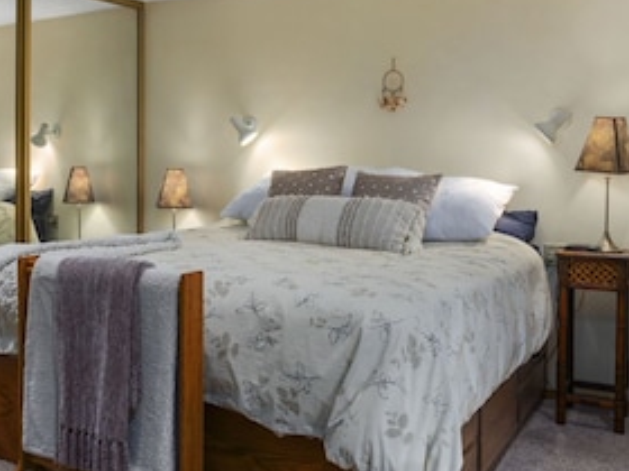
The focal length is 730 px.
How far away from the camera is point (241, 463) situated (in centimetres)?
246

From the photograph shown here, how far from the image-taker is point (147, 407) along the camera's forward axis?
2.28m

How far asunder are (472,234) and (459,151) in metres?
0.78

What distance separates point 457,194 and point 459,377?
160 cm

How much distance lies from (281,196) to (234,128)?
1261 millimetres

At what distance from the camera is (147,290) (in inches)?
88.7

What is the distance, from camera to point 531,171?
13.3 ft

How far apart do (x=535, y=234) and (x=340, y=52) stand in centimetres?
160

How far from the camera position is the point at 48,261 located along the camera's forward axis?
8.33 feet

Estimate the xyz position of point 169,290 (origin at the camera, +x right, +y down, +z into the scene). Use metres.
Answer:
(-0.44, 0.16, 2.22)

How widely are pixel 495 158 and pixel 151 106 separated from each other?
257 centimetres

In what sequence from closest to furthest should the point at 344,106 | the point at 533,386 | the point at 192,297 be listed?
the point at 192,297
the point at 533,386
the point at 344,106

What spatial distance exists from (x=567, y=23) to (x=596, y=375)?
184cm

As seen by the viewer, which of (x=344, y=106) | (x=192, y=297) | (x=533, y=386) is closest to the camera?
(x=192, y=297)

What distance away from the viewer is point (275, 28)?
4.77 meters

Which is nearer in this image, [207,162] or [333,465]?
[333,465]

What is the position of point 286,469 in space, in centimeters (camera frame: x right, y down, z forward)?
(-10, 73, 238)

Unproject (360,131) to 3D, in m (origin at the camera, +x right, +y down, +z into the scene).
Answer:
(0.28, -0.65, 4.52)

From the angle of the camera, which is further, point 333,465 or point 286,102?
point 286,102

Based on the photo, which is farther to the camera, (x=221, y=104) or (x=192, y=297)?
(x=221, y=104)

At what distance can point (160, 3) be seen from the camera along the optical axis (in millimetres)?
5221

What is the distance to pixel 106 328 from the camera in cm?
230

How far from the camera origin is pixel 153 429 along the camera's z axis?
227 cm
